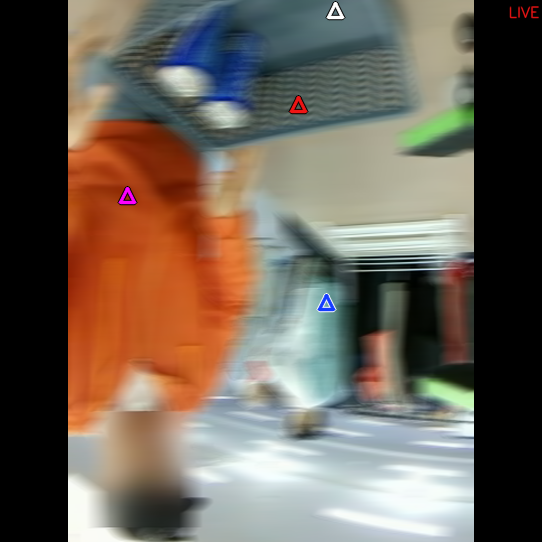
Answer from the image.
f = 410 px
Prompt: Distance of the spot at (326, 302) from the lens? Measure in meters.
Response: 1.911

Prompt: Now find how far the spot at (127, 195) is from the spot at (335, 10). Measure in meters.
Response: 0.481

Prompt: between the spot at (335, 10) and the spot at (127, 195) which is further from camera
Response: spot at (127, 195)

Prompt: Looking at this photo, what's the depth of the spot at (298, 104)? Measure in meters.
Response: 0.549

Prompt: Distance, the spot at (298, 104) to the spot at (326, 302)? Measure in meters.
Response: 1.434

